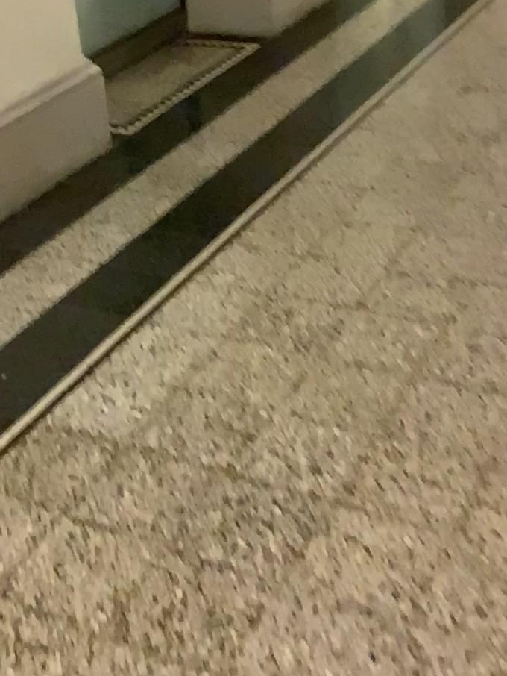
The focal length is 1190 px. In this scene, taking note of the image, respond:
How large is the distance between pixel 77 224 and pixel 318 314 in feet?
2.51

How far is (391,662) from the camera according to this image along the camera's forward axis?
1.71m

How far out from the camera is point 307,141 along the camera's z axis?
130 inches

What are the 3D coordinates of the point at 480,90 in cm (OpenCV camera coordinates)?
(68, -74, 356)

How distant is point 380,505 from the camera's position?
1988 mm

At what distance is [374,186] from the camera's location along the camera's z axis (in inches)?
119

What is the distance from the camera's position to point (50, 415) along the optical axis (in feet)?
7.36

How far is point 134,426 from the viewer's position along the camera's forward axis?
2.20 meters

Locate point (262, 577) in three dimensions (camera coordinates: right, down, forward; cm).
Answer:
(1, 36, 186)

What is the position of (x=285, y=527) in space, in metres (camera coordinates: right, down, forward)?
(0.05, 0.30, 1.95)

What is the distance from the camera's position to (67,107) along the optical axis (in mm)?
3285

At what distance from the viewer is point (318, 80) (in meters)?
3.75

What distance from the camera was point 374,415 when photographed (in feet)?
7.21
